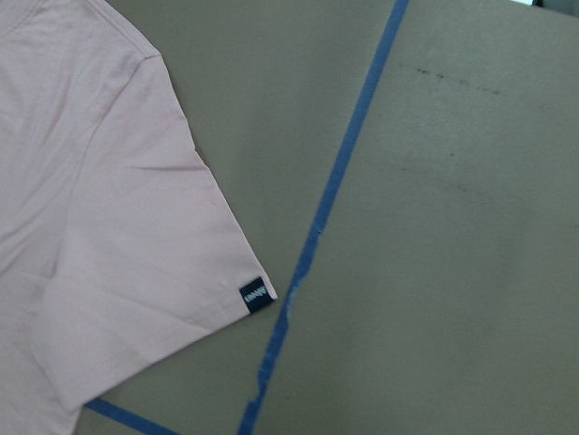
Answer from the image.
What depth does the camera see the small black tag at pixel (x=256, y=293) at? Roughly is fine. Spell it out. thirteen inches
How far would I have to move to get from the small black tag at pixel (x=256, y=293) to the spot at (x=222, y=77) in a straight line? Roughly is fine. Spell it out. seven inches
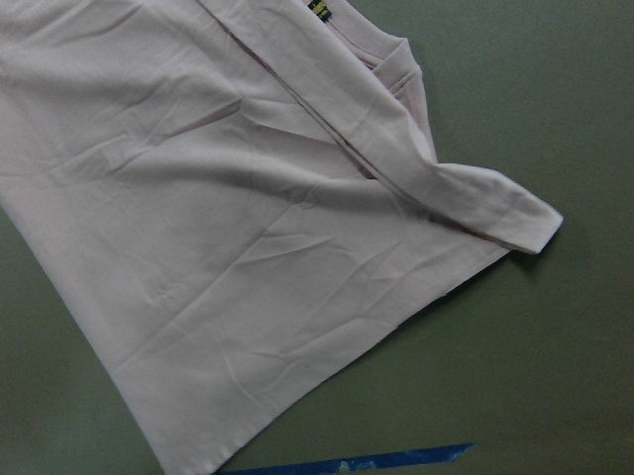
What depth does the camera see the shirt at pixel (x=249, y=219) at? Roughly is fine. Spell it out. thirteen inches
How far would I have to move to get from the shirt at pixel (x=249, y=219) to the spot at (x=45, y=142) in a straight line? Roughly is fine. Spell it out. eight inches
